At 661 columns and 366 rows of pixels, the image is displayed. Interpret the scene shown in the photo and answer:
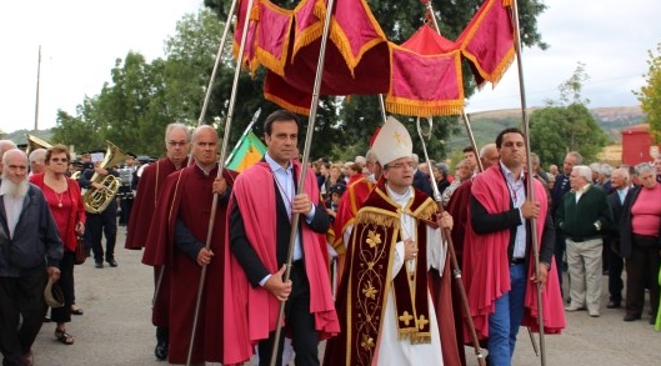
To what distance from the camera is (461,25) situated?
69.8 feet

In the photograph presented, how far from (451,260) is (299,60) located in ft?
6.34

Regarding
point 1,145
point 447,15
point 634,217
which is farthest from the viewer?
point 447,15

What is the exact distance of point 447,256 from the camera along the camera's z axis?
5.34 m

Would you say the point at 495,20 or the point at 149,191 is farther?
the point at 149,191

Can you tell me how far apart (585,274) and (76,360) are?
21.0 ft

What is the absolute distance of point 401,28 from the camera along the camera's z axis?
2032 centimetres

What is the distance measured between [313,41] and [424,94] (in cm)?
89

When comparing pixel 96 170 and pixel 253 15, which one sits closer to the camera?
pixel 253 15

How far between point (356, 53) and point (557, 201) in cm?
697

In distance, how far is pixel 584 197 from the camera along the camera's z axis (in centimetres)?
948

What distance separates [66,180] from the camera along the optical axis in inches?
285

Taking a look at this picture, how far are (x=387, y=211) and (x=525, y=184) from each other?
3.97 ft

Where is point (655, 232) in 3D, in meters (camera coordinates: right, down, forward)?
(3.92, 0.60, 8.88)

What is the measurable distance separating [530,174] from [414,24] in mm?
16343

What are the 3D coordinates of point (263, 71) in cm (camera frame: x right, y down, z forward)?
(-200, -329, 2156)

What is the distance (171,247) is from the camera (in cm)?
573

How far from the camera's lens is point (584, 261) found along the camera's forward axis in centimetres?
947

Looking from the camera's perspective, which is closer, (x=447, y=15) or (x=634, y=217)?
(x=634, y=217)

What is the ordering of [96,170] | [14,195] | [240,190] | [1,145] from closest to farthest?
[240,190] → [14,195] → [1,145] → [96,170]

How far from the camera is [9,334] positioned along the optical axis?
5.90m

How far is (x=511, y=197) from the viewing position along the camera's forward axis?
209 inches

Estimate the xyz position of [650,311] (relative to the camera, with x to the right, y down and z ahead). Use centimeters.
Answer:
(405, 163, 931)
